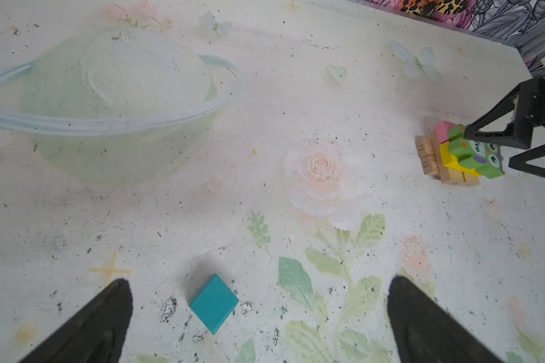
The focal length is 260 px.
The off-center distance of the teal cube at (214, 302) from the gripper centerline is 0.037 m to the left.
Along where the gripper points, the separation between its tips and the teal cube at (214, 302) is 0.079 m.
